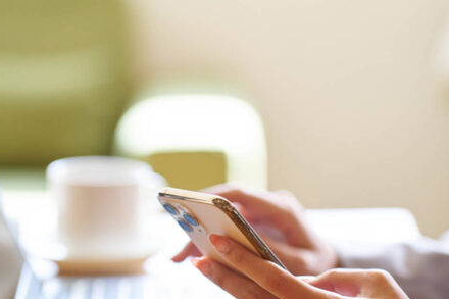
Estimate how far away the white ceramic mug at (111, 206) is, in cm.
150.8
